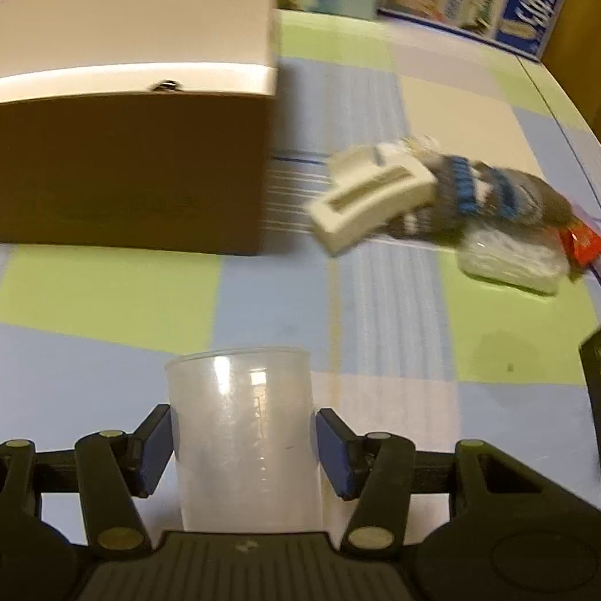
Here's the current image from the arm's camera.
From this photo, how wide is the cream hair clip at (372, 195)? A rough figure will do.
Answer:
0.05 m
